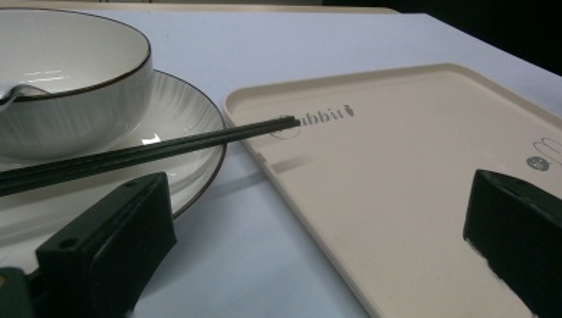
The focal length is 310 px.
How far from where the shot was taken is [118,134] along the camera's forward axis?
0.552ft

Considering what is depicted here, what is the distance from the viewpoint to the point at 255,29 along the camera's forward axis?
1.432 ft

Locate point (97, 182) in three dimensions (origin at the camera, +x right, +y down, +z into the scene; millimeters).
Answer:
(-109, 14, 187)

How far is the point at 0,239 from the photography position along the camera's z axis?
0.151 meters

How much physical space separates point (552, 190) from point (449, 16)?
2.312ft

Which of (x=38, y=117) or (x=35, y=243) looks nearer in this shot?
(x=38, y=117)

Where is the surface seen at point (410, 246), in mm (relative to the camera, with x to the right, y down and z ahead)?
(82, 56, 195)

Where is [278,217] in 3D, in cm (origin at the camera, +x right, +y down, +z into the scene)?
(-0.2, 3.7, 19.7)

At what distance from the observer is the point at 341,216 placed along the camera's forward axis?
20.4cm

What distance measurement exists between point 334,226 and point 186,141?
0.103 metres

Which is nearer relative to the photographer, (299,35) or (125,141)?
(125,141)

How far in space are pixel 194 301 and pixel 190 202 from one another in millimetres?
48

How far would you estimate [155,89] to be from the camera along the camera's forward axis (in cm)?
24.0

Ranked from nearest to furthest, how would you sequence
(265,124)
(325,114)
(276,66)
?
(265,124), (325,114), (276,66)

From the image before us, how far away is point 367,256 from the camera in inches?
7.23

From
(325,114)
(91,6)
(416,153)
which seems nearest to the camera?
(416,153)

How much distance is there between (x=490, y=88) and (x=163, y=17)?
0.445m

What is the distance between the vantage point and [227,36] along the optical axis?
39.9cm

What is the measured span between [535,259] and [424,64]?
0.447 metres

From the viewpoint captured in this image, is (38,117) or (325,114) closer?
(38,117)

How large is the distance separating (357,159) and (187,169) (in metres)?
0.132

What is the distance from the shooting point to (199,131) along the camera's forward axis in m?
0.222

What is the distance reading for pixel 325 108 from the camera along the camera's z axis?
0.303 metres
